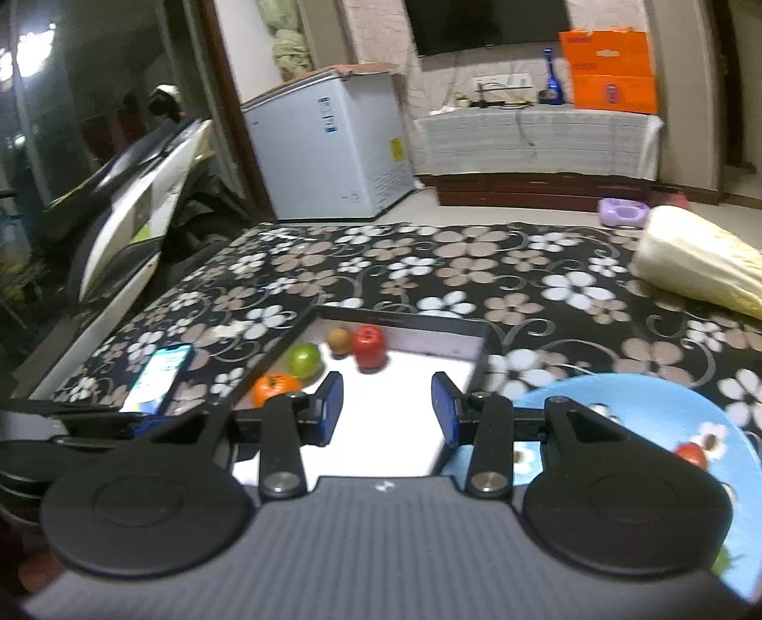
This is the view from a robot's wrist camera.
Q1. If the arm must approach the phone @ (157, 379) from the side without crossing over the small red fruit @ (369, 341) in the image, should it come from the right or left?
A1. Left.

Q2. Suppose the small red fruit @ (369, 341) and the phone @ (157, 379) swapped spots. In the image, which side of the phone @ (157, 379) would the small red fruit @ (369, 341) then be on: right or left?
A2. Left.

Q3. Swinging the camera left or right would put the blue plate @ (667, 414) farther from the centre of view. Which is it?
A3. Left.

